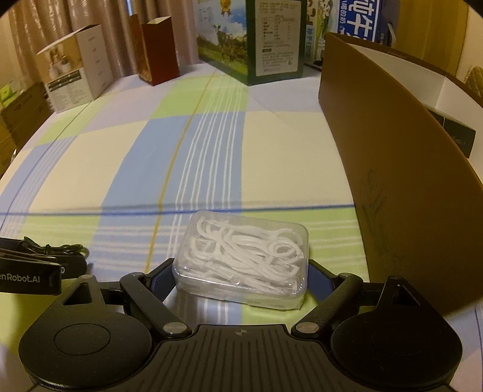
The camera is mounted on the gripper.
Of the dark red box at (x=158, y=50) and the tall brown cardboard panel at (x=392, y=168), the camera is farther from the dark red box.
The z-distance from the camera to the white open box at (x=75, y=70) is thirty-two centimetres.
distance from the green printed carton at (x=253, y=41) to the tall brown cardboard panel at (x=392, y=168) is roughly thirty-one centimetres
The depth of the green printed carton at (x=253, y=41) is twenty-nine centimetres.
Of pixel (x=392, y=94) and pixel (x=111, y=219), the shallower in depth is pixel (x=392, y=94).
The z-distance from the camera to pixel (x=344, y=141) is twenty-two centimetres.
